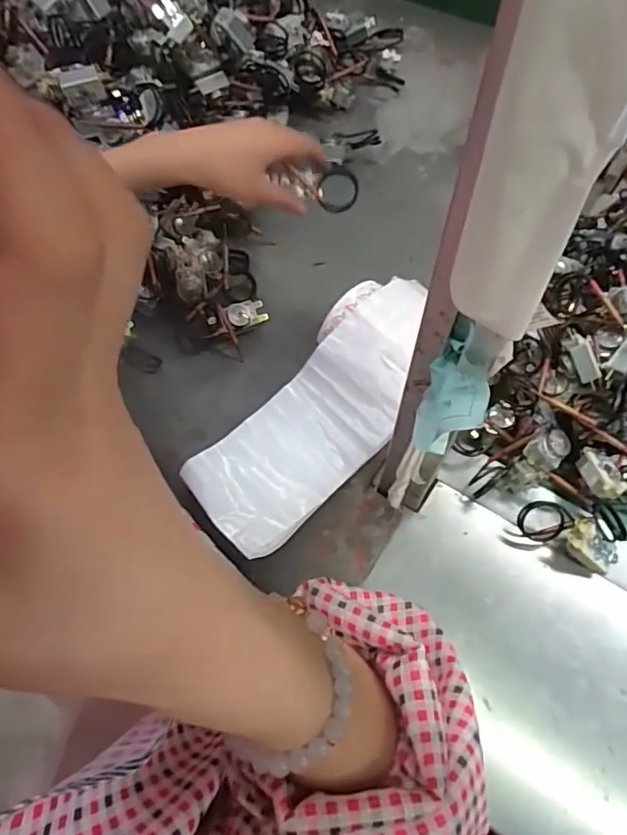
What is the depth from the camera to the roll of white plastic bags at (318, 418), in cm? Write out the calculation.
Edges: (426, 293), (211, 522)
Physical size across the view: about 29.0 cm
Apparent size = sqrt((426 - 211)^2 + (522 - 293)^2) = 314 px
Focal length: about 540 px
Distance = focal length * physical size / apparent size = 540 * 29.0 / 314 = 49.9 cm
